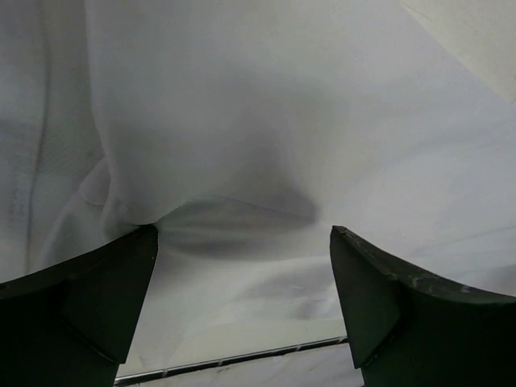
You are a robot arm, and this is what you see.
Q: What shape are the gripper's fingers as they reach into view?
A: Angular and wedge-like
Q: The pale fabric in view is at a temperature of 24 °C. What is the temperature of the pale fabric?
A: The pale fabric is at 24 °C.
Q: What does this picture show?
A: A close view of rumpled white or pale grey fabric lying on a light surface, with two dark gripper fingers reaching in from the lower corners.
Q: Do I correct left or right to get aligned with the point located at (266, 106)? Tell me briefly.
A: Hmm, right.
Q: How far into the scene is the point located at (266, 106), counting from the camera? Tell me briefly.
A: About 12.3 cm from the camera.
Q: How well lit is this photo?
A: It is rather dim, with soft shadows across the scene.
